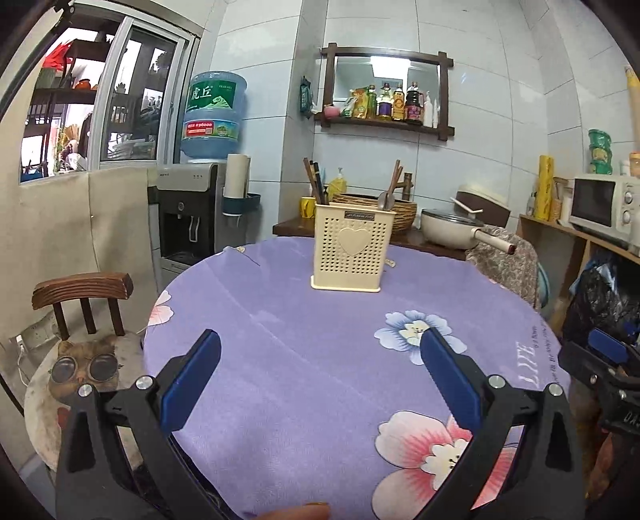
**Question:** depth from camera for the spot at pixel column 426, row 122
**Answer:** around 1045 millimetres

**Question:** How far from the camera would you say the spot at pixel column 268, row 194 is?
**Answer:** around 1051 millimetres

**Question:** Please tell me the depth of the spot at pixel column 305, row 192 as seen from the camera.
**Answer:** around 1322 millimetres

